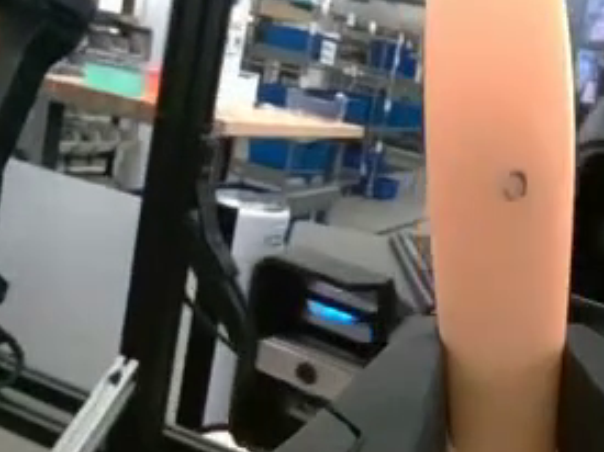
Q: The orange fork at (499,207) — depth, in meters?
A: The depth of the orange fork at (499,207) is 0.089 meters.
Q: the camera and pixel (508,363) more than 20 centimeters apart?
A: no
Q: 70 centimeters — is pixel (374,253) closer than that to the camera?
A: no
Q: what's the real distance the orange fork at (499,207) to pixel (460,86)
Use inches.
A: Pixel (460,86) lies at a distance from the orange fork at (499,207) of about 0.6 inches.
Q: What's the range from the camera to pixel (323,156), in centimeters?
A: In camera coordinates, pixel (323,156) has a depth of 382.1 centimeters.
